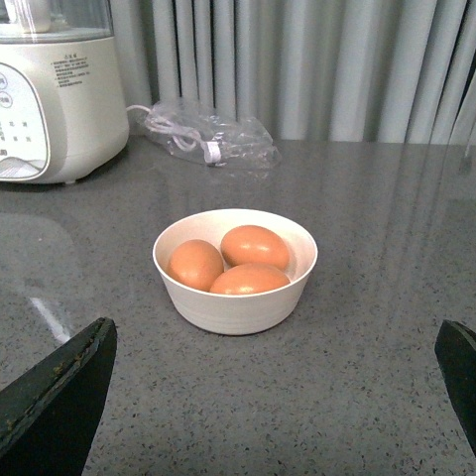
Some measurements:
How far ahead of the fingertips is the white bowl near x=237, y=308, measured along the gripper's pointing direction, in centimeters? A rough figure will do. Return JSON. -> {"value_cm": 12}
